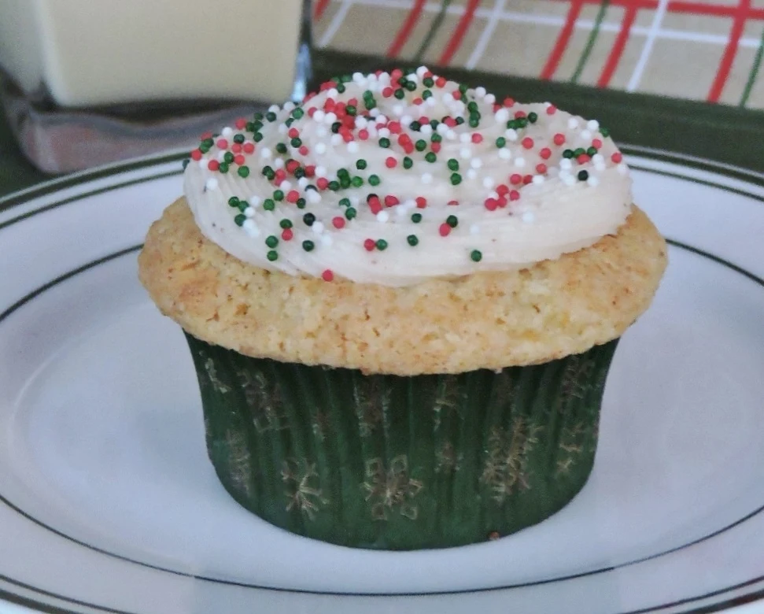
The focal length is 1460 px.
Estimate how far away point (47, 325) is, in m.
0.250
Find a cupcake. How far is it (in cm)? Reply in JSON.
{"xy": [403, 307], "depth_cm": 18.7}
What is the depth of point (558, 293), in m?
0.191
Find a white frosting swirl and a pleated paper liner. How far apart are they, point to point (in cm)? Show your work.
White frosting swirl: pixel (411, 243), depth ≈ 18.6 cm
Pleated paper liner: pixel (400, 445), depth ≈ 19.9 cm
Gap in the image plane ≈ 2.7 cm
Depth gap = 19.9 - 18.6 = 1.3 cm
Total distance = sqrt(gap in the image plane^2 + depth gap^2) = sqrt(2.7^2 + 1.3^2) = 3.0 cm
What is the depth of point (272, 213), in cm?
19.6
